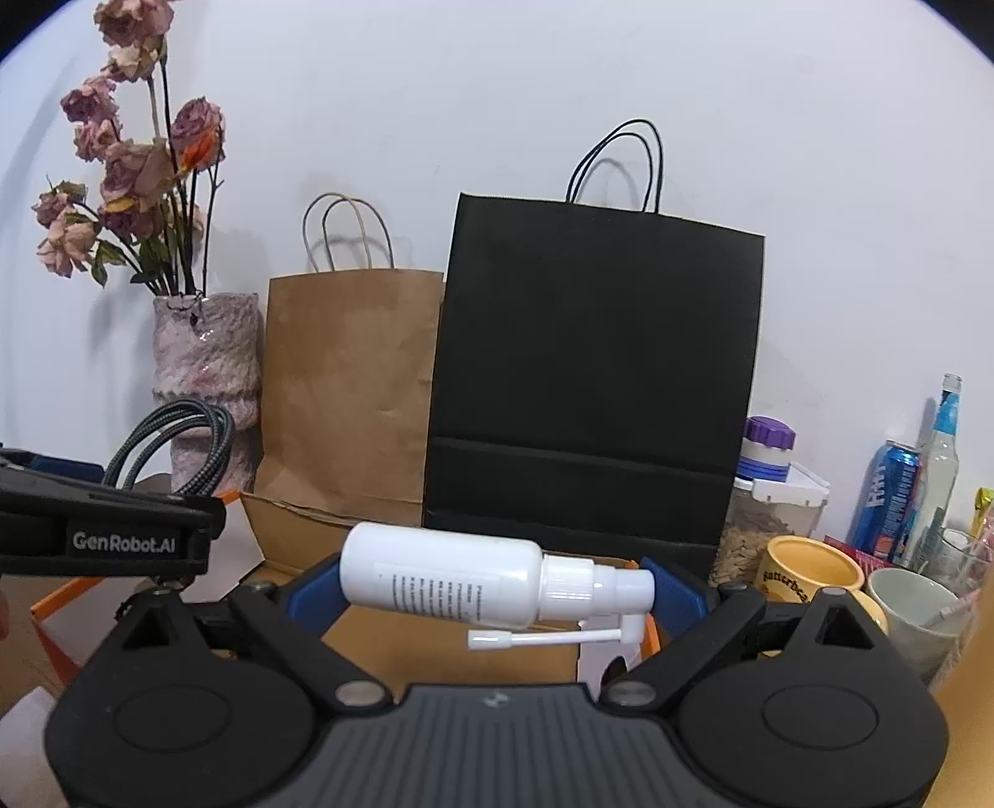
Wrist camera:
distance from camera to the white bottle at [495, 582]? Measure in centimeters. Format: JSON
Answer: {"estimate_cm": 12.1}
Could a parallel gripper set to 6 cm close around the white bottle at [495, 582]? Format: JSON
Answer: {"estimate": true}
